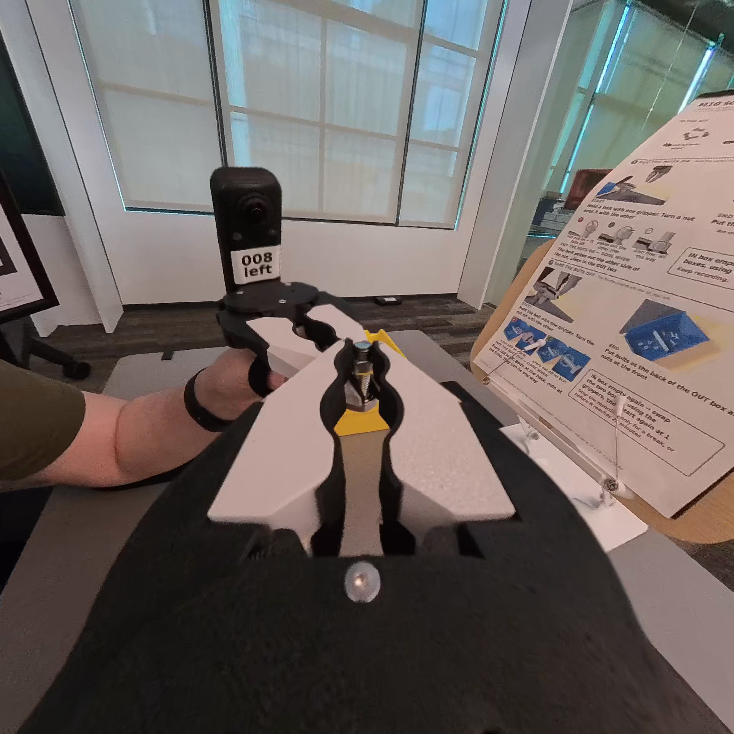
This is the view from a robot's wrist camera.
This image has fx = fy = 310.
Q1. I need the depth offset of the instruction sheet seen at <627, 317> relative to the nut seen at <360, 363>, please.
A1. 19.7 cm

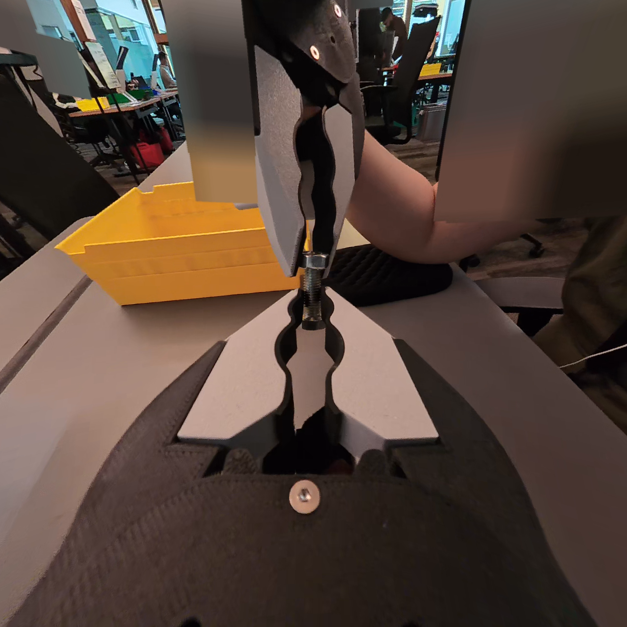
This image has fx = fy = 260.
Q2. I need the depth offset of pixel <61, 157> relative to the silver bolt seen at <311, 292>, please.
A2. 71.0 cm

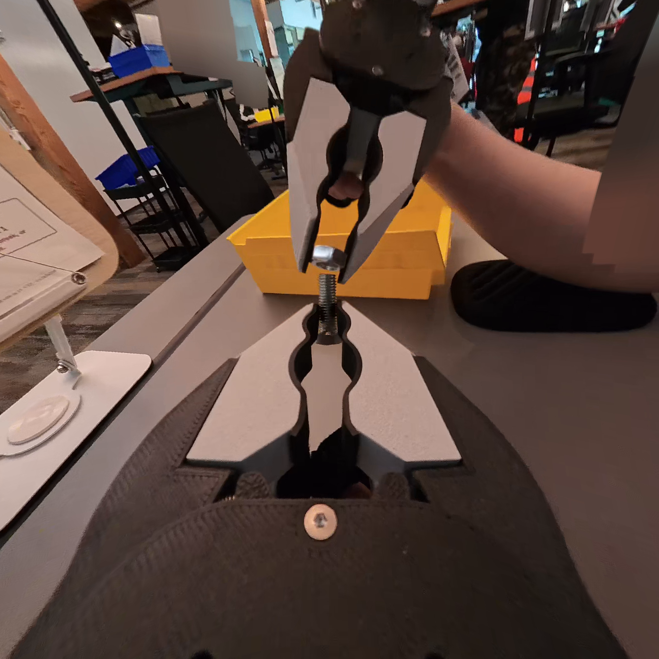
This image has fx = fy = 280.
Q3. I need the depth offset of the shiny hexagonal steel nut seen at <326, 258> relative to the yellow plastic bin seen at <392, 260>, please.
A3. -20.2 cm

